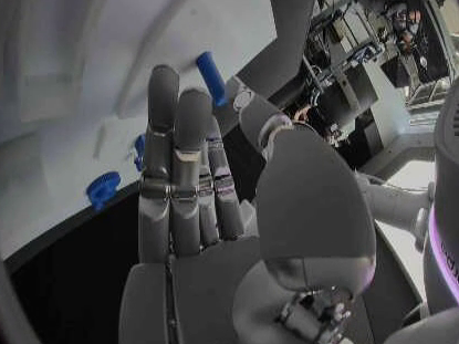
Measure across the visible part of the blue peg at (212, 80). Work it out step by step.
Actual size: about 4.5 cm
Endpoints: (201, 54), (223, 104)
Size in the image = sqrt((223 - 201)^2 + (104 - 54)^2) = 55 px
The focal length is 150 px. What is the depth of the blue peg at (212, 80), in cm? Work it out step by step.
Distance = focal length * actual size / size in the image = 150 * 4.5 / 55 = 12.3 cm
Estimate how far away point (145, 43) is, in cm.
7.7
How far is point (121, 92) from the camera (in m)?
0.09
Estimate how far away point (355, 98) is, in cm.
91.6
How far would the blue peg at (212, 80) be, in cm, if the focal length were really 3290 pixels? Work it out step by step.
Distance = focal length * actual size / size in the image = 3290 * 4.5 / 55 = 269.2 cm
